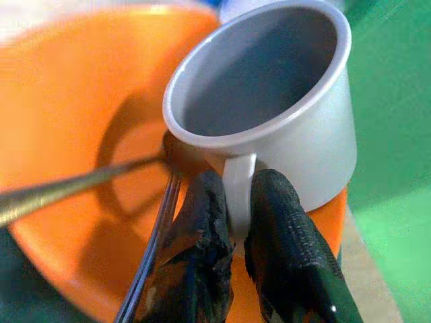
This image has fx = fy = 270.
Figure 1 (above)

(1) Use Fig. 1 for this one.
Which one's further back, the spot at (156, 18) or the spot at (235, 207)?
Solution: spot at (156, 18)
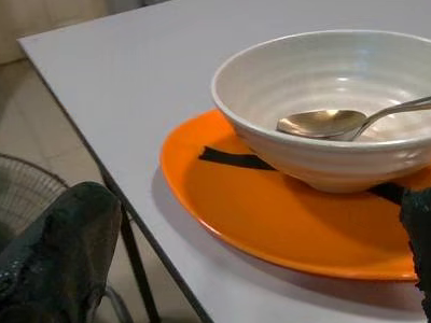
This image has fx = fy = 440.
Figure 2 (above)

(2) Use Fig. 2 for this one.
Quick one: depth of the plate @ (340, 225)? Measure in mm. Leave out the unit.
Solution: 240
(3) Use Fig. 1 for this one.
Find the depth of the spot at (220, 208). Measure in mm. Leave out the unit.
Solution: 75
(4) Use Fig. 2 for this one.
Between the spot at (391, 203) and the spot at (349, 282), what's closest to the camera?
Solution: spot at (349, 282)
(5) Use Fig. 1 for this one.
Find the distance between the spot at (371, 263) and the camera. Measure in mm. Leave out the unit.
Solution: 250
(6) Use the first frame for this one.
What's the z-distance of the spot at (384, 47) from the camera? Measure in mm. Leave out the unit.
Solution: 247
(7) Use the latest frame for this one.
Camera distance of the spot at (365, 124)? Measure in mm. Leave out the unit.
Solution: 257
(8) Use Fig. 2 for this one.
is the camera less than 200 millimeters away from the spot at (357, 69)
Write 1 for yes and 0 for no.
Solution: 0
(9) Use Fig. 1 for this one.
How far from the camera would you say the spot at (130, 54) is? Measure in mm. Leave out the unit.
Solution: 158
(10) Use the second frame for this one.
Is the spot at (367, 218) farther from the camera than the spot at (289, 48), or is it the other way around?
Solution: spot at (289, 48)
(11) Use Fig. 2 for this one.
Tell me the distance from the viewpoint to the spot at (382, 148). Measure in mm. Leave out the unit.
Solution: 194
